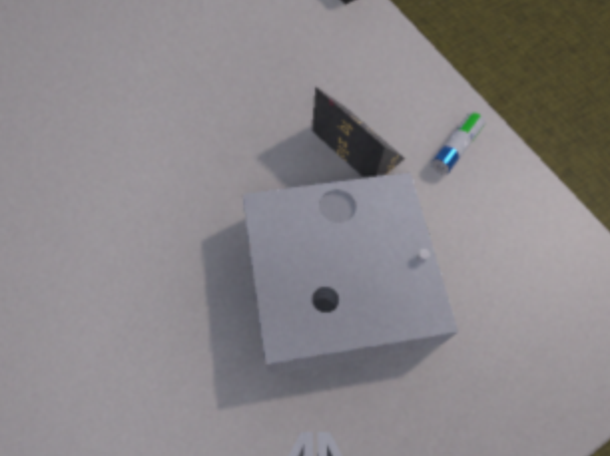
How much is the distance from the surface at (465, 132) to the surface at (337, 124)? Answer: 9.1 cm
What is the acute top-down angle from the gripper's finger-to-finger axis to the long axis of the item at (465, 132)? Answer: 54°
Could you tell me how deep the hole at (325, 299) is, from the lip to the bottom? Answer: 2.2 cm
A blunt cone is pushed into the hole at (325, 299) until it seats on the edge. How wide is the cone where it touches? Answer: 1.5 cm
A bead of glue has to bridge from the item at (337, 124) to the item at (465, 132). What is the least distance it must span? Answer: 1.8 cm
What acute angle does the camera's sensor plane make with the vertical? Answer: 65°
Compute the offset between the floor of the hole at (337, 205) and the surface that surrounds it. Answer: 0.3 cm
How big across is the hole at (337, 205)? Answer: 2.2 cm
